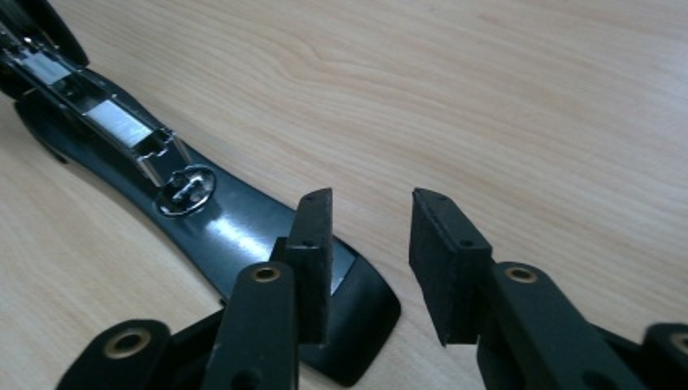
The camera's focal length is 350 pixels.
Measured from the camera, the exposed staple channel at column 122, row 124 is 148 mm away.
Measured from the camera, the surface at column 468, row 132 is 197 mm away.
Measured from the camera, the surface at column 36, row 291 is 154 mm away.
Measured from the camera, the surface at column 521, row 350 is 55 mm away.
Measured from the camera, the surface at column 284, row 225 is 152 mm away.
Measured from the camera, the surface at column 481, row 301 is 74 mm away.
The depth at the surface at column 661, row 220 is 163 mm.
The estimated depth of the surface at column 547, row 203 from the camera is 170 mm.
